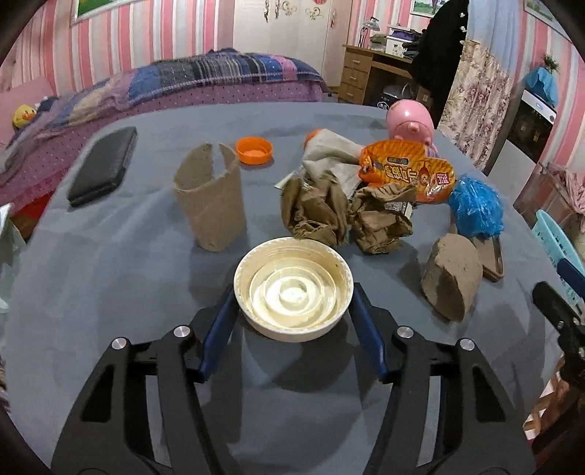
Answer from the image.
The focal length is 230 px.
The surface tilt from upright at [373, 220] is 66 deg.
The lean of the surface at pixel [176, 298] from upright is 90 deg.
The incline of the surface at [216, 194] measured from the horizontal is 88 deg.
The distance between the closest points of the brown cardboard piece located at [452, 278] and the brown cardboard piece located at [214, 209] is 128 millimetres.
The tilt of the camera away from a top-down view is 40 deg.
